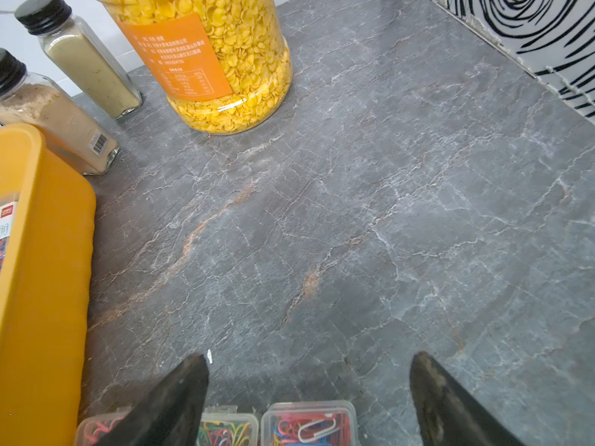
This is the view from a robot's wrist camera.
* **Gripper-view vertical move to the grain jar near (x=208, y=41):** Up
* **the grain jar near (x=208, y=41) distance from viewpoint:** 0.189 metres
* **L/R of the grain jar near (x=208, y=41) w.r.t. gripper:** Left
